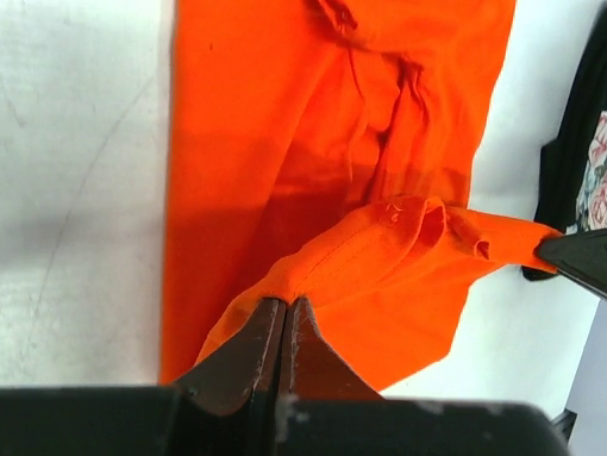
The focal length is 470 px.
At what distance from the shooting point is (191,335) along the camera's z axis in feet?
0.704

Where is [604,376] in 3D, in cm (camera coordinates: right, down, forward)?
(44.3, 21.9, 67.2)

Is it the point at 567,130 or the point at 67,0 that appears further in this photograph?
the point at 567,130

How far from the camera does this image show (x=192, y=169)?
19.9cm

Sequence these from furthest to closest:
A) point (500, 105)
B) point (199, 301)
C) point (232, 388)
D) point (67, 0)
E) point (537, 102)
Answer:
point (537, 102) → point (500, 105) → point (199, 301) → point (67, 0) → point (232, 388)

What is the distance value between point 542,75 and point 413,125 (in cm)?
17.5

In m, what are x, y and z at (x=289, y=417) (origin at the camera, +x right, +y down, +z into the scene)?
(-0.001, 0.013, 0.032)

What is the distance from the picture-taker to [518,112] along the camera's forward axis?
36.5 cm

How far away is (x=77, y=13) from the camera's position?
162mm

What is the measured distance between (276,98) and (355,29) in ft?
0.154

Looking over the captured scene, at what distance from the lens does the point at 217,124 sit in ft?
0.655

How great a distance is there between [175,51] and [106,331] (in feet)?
0.391

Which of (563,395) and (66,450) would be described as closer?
(66,450)

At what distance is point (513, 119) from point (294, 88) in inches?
8.80

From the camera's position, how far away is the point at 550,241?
27.5cm

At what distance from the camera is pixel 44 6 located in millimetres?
156

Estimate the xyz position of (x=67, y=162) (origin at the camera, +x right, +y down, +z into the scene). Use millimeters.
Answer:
(-87, -24, 172)

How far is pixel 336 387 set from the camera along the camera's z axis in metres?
0.076

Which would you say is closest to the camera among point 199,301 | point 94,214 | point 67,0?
point 67,0

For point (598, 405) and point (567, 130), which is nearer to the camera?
point (567, 130)

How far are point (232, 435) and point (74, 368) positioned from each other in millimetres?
177

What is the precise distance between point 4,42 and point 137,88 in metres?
0.044

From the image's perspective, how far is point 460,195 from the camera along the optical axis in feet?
1.047
